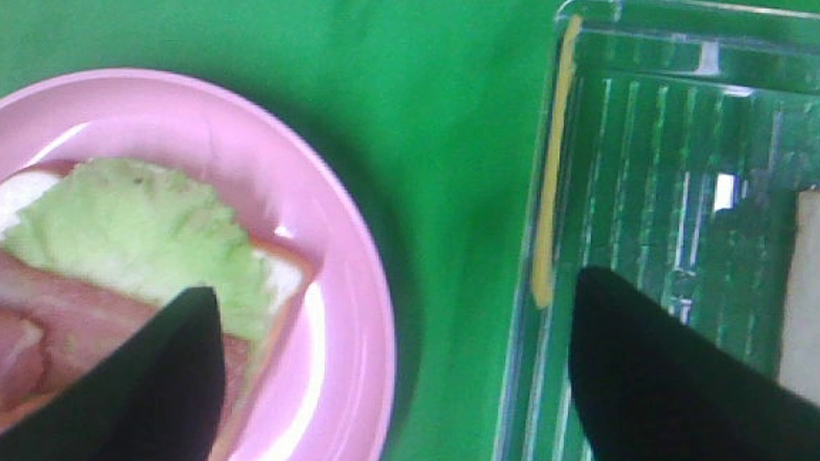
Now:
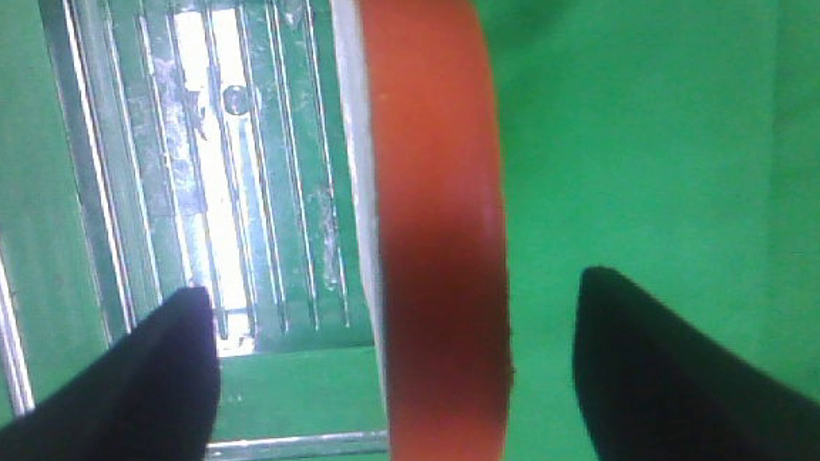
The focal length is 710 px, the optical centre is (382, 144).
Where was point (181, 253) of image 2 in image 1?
hidden
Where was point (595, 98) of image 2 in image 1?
out of view
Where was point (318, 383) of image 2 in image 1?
out of view
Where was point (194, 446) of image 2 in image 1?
on the gripper
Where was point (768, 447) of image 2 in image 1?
on the gripper
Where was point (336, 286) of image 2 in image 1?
out of view
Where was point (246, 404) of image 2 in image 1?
out of view
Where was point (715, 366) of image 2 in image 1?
on the gripper
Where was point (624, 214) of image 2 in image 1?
out of view
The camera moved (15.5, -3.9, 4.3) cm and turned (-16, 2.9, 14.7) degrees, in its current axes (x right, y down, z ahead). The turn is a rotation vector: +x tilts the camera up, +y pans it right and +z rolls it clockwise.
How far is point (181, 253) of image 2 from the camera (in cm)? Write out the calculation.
In image 1: hidden, so can't triangulate
Depth ≈ 25.7 cm
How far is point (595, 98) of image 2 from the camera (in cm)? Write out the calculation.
In image 1: out of view, so can't triangulate
Depth ≈ 24.7 cm
